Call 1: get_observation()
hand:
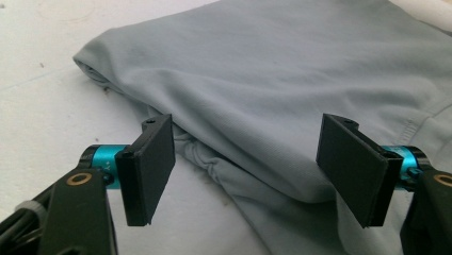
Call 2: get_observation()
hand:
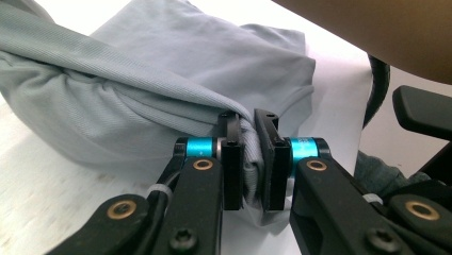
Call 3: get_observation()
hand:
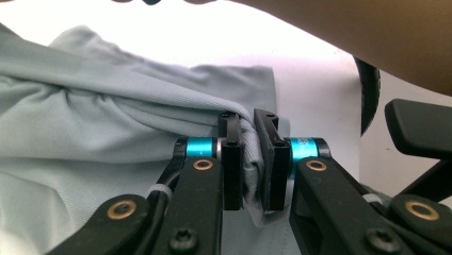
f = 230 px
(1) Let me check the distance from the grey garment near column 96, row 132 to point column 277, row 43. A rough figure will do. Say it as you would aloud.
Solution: Twenty-two centimetres
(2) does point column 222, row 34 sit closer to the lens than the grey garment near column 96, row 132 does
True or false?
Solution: False
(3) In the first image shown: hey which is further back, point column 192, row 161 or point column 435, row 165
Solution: Point column 435, row 165
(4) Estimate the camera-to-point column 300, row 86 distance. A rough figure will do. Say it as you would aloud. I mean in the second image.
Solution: Twenty-three centimetres
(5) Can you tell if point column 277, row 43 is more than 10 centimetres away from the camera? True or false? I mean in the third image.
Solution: True
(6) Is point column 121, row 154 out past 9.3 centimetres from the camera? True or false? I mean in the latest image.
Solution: True
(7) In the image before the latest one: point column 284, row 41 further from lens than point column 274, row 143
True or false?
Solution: True
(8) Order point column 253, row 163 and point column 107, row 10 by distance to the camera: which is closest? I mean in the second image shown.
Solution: Point column 253, row 163
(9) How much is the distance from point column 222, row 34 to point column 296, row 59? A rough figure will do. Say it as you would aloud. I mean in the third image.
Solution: Ten centimetres
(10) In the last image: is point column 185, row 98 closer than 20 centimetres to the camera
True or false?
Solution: True
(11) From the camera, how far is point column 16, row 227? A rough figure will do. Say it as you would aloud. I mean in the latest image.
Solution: Fifteen centimetres
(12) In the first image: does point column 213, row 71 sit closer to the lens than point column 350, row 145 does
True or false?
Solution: False
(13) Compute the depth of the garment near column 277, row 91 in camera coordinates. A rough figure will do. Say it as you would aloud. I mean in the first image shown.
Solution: Seventeen centimetres
